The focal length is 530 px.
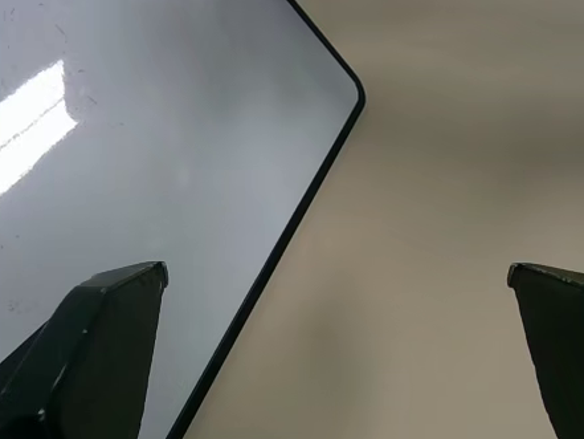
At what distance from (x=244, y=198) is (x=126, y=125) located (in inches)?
1.89

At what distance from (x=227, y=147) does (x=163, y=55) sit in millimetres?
39

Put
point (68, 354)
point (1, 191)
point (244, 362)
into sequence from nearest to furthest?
point (68, 354)
point (1, 191)
point (244, 362)

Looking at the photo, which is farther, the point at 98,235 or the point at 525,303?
the point at 98,235

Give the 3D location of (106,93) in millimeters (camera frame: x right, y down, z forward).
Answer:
(-59, -40, 167)

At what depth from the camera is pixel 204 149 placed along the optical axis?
7.33 inches

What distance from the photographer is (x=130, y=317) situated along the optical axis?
0.083 m

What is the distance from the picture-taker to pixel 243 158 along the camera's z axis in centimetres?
19.7

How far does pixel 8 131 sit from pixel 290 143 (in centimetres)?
10.6

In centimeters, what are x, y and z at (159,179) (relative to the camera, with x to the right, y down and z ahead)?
(-4.3, -1.3, 17.1)

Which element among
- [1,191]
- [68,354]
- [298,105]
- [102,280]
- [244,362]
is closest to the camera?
[68,354]

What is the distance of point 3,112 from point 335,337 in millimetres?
125

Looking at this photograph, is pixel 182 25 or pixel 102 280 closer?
pixel 102 280

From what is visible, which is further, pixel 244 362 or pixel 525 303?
pixel 244 362

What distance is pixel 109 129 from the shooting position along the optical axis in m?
0.164

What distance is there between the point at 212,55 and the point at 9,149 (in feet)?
0.282

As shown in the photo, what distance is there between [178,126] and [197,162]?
0.046 ft

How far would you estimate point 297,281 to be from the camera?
0.196 metres

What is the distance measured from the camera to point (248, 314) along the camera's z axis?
0.591 feet

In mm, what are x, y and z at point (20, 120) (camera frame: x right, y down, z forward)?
(-76, -28, 147)

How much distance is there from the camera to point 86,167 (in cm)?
15.6

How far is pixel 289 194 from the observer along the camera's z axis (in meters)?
0.208

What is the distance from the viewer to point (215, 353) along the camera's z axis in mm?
166
